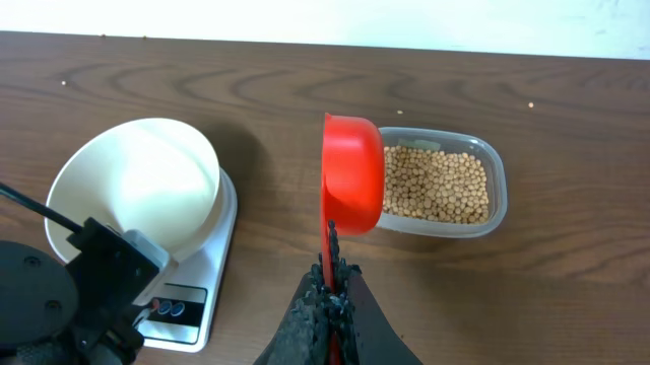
From this vantage point, how far off is the spot at pixel (593, 35)?
(A) 48.5 cm (B) 88.6 cm (C) 161.7 cm (D) 26.6 cm
A
Let me know the depth of the spot at pixel (188, 45).
(A) 55.8 cm (B) 88.7 cm (C) 141.1 cm (D) 224.5 cm
A
I want the one farther from the camera, the spot at pixel (91, 135) or the spot at pixel (336, 302).
(A) the spot at pixel (336, 302) (B) the spot at pixel (91, 135)
B
How much distance separates the camera from the spot at pixel (253, 60)?
(A) 53.4 cm (B) 95.3 cm (C) 30.0 cm
A
How far does the camera sit from the spot at pixel (93, 51)?
(A) 28.0 cm (B) 55.9 cm (C) 111.8 cm (D) 223.7 cm
B
what depth is the spot at pixel (455, 219) at
(A) 34.3 cm (B) 24.0 cm (C) 16.8 cm
A
Any idea how far the spot at pixel (91, 135) is from the spot at pixel (188, 45)?
(A) 21.3 cm (B) 35.1 cm (C) 13.0 cm
A
